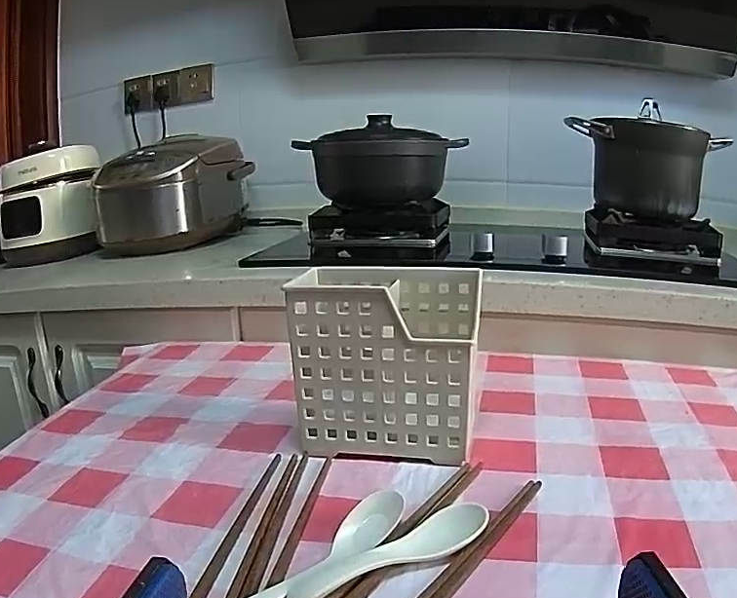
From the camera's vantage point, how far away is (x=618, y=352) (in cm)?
71.6

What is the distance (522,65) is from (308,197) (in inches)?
22.28

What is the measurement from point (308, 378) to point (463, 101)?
37.68 inches

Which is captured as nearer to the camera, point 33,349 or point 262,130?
point 33,349

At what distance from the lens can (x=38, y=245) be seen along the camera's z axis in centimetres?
113.9

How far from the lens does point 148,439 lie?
1.797ft

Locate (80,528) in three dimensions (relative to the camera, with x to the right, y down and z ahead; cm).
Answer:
(-22.5, 16.6, 40.1)

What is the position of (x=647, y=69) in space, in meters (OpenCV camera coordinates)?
(0.588, -0.525, 1.147)

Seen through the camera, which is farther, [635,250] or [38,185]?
[38,185]

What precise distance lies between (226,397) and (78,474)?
198mm

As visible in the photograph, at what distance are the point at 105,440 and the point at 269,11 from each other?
3.649 ft

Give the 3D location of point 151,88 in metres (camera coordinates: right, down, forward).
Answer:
(-0.546, -0.552, 1.399)

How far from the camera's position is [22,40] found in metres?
1.384

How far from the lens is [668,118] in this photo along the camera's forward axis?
1.161m

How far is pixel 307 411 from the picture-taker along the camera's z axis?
495 millimetres

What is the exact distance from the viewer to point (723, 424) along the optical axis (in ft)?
1.717

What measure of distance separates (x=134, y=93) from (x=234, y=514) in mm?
1317

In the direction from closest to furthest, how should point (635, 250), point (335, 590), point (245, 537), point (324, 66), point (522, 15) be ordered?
point (335, 590) → point (245, 537) → point (635, 250) → point (522, 15) → point (324, 66)

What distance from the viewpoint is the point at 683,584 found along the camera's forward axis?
12.09 inches

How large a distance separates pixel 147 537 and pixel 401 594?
0.192 metres

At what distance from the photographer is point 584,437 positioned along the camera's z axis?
1.684ft

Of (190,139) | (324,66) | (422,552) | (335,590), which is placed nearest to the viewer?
(335,590)

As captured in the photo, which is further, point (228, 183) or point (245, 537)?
point (228, 183)
